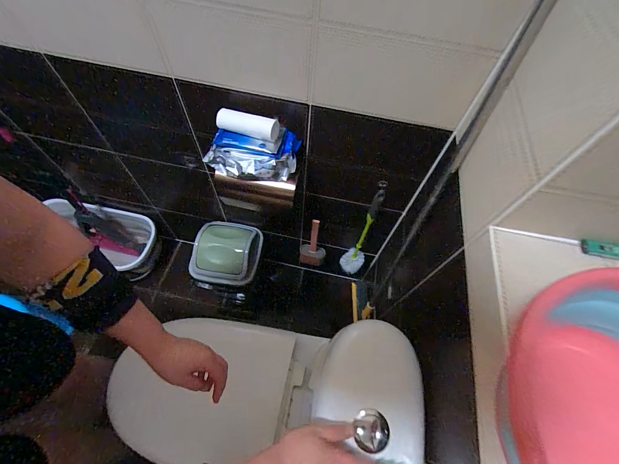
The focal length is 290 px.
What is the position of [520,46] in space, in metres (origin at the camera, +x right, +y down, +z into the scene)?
(0.278, -0.244, 0.377)

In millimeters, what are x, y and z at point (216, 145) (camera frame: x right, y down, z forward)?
(-207, -192, 635)

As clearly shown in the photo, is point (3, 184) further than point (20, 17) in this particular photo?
No

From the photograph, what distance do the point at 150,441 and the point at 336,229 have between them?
2.499 feet

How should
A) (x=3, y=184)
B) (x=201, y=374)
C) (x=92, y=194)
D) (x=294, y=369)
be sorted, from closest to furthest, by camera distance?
(x=3, y=184)
(x=201, y=374)
(x=294, y=369)
(x=92, y=194)

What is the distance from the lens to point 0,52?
710 mm

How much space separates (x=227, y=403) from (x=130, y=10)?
905 mm

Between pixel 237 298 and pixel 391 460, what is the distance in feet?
3.387

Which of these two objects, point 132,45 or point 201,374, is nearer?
point 201,374

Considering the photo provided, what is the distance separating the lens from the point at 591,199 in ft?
1.063

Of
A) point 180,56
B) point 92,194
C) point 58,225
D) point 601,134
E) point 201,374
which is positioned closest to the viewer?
point 601,134

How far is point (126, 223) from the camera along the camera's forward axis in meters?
1.301

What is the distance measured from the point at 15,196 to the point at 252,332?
0.597 meters

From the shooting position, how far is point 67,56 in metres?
0.657

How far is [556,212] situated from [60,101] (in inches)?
44.76

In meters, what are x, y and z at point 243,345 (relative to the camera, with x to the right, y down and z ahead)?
(-0.181, 0.314, 0.789)

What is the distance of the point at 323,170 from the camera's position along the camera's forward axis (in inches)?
30.18

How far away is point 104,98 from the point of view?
2.461ft

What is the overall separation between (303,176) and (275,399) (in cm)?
60.0

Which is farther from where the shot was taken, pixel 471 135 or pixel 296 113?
pixel 296 113

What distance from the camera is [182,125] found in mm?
760

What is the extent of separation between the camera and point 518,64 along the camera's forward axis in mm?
392

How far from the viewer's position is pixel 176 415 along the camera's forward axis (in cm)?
73.8
